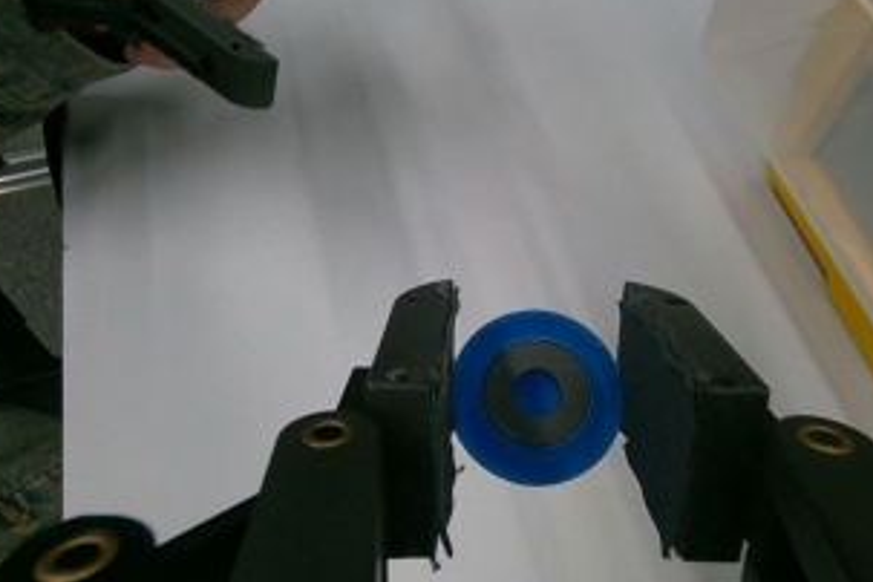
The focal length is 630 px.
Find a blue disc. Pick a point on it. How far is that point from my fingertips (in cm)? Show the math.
Where the fingertips would meet: at (523, 321), depth ≈ 11.2 cm
Blue disc: at (537, 375), depth ≈ 8.5 cm
Ahead = object depth − fingertip depth = 8.5 − 11.2 = -2.7 cm
Right of the fingertips ≈ 0.0 cm
Down from the fingertips ≈ 0.6 cm
Total distance = √(ahead² + right² + down²) = √((-2.7)² + 0.0² + 0.6²) = 2.8 cm
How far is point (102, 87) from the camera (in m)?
0.362
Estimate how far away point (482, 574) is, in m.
0.240
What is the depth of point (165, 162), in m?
0.336
